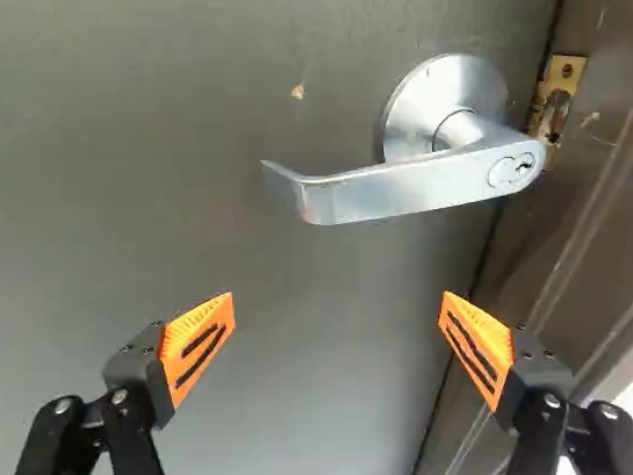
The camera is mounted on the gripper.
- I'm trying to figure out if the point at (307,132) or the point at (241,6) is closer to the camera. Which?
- The point at (241,6) is nearer the lens.
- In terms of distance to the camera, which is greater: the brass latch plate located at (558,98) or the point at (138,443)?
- The brass latch plate located at (558,98) is further.
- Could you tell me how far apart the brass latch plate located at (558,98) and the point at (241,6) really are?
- roughly 185 mm
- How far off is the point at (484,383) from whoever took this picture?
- About 128 mm from the camera.
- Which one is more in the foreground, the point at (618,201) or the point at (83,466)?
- The point at (83,466) is nearer.
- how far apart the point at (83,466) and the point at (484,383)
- About 169 mm, straight-line.
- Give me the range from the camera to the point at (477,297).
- Roughly 262 mm.
